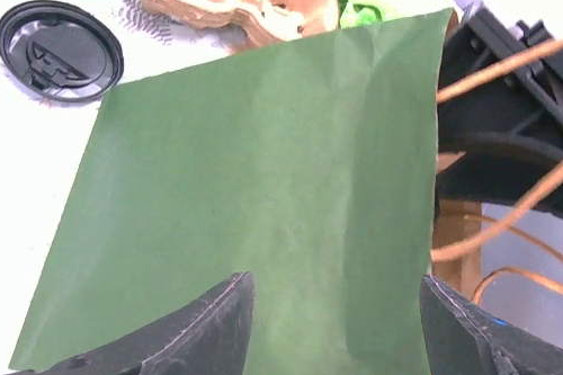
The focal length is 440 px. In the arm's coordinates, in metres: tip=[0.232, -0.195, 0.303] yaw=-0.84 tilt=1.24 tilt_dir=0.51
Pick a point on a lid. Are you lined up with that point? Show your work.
Lid: pixel (62, 53)
Where the gripper would land, going straight down: (161, 333)
Error right in the image ≈ -0.112 m
Error up in the image ≈ 0.231 m
Image right, in the arm's axes = (cos(yaw), sin(yaw)) = (cos(-0.84), sin(-0.84)) = (0.667, -0.745)
Image up, in the arm's axes = (-sin(yaw), cos(yaw)) = (0.745, 0.667)
Move = error right · image right + error up · image up = -0.112 · (0.667, -0.745) + 0.231 · (0.745, 0.667) = (0.097, 0.238) m
Target = tip + move = (0.232, -0.195) + (0.097, 0.238) = (0.329, 0.043) m
Distance to move = √(0.097² + 0.238²) = 0.257 m
Lined up (within 0.02 m)? 0.257 ≥ 0.02, so no
